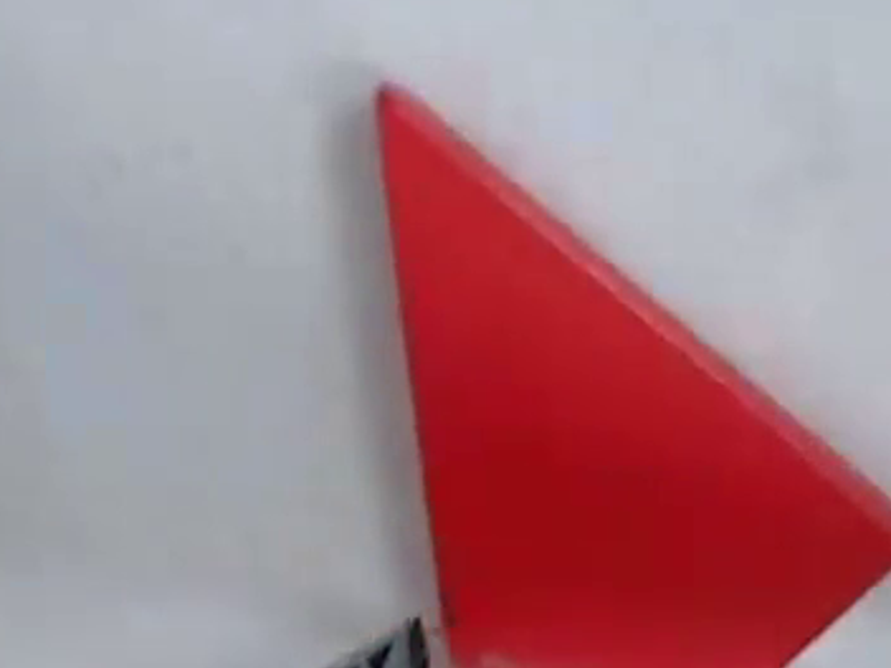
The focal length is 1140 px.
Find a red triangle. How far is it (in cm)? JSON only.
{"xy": [646, 530], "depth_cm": 12.0}
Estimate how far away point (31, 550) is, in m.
0.133
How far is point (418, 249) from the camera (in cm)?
10.9
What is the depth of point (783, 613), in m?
0.123
